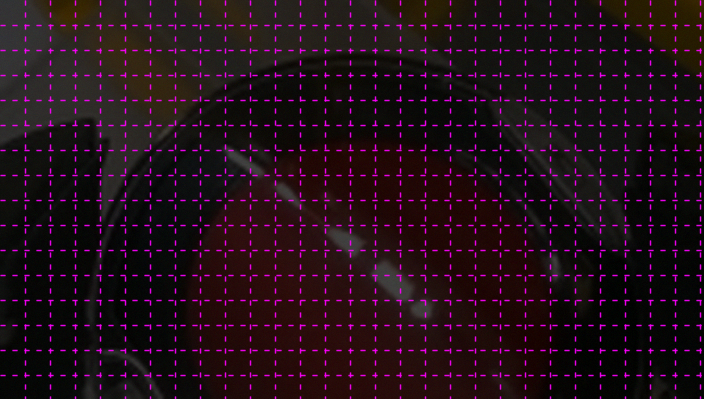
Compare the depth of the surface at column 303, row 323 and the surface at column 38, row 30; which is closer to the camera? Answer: surface at column 303, row 323
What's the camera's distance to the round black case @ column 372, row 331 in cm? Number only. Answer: 8.2
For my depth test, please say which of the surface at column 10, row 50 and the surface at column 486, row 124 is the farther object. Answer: surface at column 10, row 50
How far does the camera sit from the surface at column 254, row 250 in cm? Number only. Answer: 8.5
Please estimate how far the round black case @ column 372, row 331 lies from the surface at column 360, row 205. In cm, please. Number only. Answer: 1.3
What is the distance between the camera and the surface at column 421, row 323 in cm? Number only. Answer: 8.2
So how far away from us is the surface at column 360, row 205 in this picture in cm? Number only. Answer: 8.7
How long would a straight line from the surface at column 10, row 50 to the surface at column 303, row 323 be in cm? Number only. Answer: 29.2
